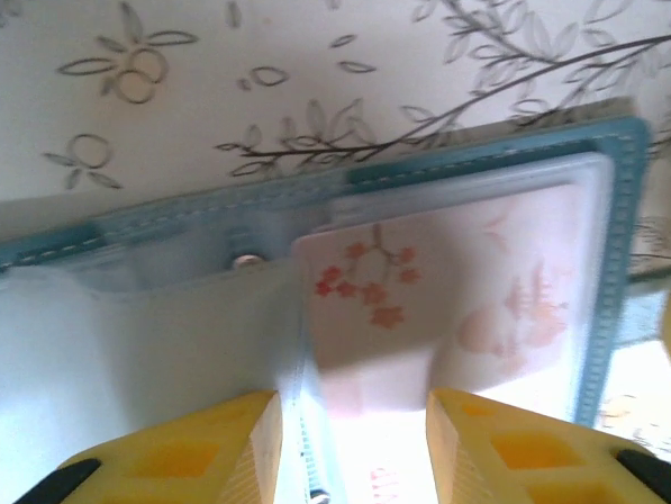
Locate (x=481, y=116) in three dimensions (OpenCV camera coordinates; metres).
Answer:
(0.026, -0.024, 0.077)

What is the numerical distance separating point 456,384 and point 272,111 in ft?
0.232

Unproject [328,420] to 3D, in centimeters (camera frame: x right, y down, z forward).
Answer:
(-0.1, 3.8, 9.9)

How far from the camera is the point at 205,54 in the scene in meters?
0.066

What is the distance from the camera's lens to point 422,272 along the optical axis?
0.280 feet

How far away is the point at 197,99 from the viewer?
6.9cm

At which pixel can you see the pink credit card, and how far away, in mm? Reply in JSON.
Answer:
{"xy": [436, 302], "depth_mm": 89}

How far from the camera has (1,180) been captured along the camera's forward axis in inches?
2.76

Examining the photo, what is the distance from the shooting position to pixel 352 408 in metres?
0.098

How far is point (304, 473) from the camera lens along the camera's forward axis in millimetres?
106

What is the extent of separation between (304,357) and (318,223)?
2.9 cm

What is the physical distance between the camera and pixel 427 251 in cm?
8.4

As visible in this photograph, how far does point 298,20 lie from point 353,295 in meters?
0.048

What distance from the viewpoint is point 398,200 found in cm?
7.9

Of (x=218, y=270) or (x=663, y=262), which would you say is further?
(x=663, y=262)

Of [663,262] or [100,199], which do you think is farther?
[663,262]

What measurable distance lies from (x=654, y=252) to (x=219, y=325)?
3.90 inches
